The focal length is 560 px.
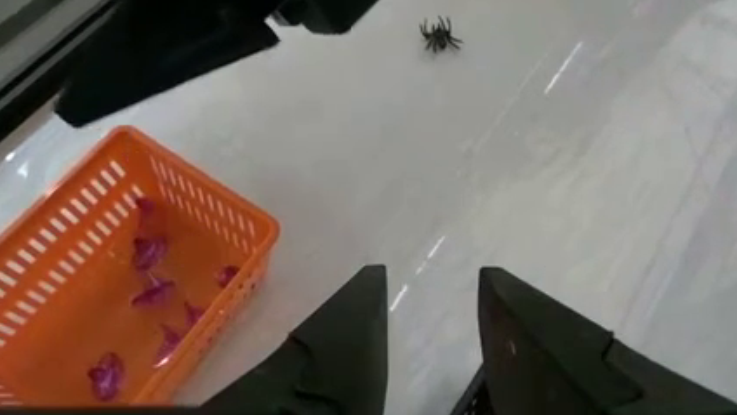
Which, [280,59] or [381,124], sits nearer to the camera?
[381,124]

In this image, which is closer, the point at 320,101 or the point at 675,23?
the point at 320,101

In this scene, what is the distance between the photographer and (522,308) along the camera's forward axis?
86 millimetres

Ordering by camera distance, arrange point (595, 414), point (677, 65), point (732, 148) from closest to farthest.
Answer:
point (595, 414)
point (732, 148)
point (677, 65)

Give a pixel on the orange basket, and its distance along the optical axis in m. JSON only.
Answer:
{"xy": [66, 283], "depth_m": 0.319}

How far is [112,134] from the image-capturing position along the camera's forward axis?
0.303 m

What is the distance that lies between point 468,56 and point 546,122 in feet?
0.243

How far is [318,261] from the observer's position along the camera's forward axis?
333mm

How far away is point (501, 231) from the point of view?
338mm

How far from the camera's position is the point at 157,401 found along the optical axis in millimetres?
271

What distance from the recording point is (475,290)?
1.058 feet

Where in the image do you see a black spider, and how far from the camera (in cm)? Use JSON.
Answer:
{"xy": [438, 39], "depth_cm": 40.3}

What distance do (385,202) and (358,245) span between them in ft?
0.107

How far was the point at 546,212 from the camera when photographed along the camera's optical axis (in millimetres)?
343

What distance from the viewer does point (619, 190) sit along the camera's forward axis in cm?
34.9

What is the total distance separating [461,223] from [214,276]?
14.8cm

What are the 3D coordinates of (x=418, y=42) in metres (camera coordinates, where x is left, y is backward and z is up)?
(-0.036, -0.404, 0.119)

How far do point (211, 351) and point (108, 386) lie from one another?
0.053 metres

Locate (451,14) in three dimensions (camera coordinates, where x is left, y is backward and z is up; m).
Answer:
(-0.062, -0.415, 0.144)
